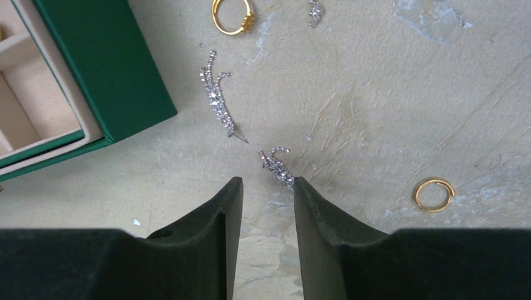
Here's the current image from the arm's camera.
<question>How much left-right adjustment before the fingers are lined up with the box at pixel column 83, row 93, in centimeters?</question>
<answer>Maybe 7.3 cm left.</answer>
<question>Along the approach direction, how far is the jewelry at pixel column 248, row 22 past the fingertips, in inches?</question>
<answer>2.3 in from the fingertips.</answer>
